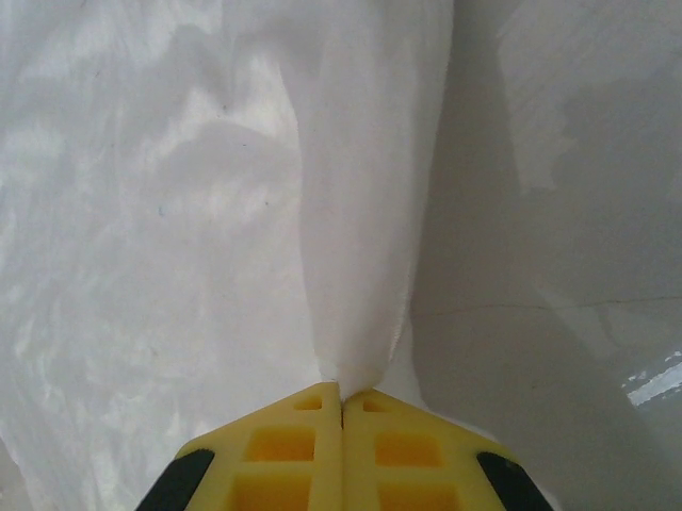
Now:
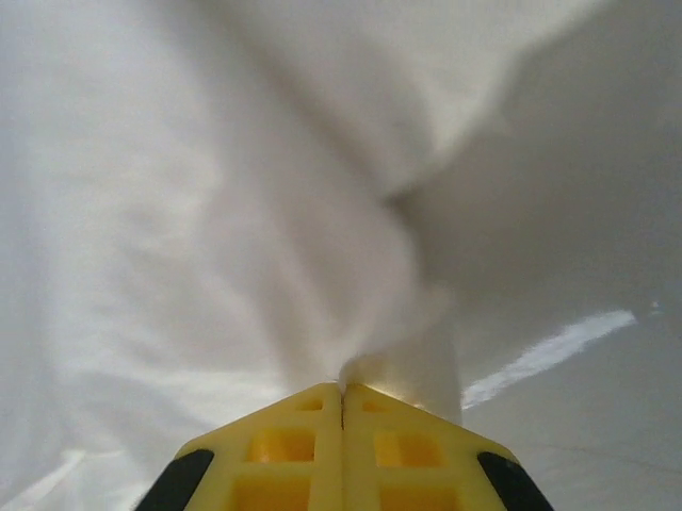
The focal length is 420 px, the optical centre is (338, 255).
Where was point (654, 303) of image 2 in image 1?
[519, 170]
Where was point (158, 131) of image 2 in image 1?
[222, 106]
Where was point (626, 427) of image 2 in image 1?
[520, 271]
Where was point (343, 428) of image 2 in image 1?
on the gripper
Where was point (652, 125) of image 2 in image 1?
[495, 56]
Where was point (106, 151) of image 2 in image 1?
[187, 125]
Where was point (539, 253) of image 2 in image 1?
[449, 147]
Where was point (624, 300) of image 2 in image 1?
[502, 171]
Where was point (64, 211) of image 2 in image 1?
[153, 175]
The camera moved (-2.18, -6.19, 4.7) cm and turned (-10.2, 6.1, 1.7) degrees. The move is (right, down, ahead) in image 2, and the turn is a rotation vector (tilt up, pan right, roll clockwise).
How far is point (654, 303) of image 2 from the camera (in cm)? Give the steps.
Same point in image 1: (519, 170)
Lens distortion: small
Corrected for the turn = (519, 170) rotated by (10.2, -6.1, -1.7) degrees = (472, 89)
Parallax in y = 89 - 303 = -214 px
Pixels from centre = 89 - 255 = -166 px
Depth = (focal length * move down - pixels from centre * move ahead) / parallax = (420 * (-6.19) - (-166) * 4.7) / (-214) = (-2599.8 - (-780.2)) / (-214) = -1819.6 / (-214) = 8.5 cm
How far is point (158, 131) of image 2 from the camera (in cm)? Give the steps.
Same point in image 1: (222, 106)
Lens distortion: small
Corrected for the turn = (222, 106) rotated by (10.2, -6.1, -1.7) degrees = (153, 12)
Parallax in y = 12 - 131 = -119 px
Pixels from centre = 12 - 255 = -243 px
Depth = (focal length * move down - pixels from centre * move ahead) / parallax = (420 * (-6.19) - (-243) * 4.7) / (-119) = (-2599.8 - (-1142.1)) / (-119) = -1457.7 / (-119) = 12.2 cm
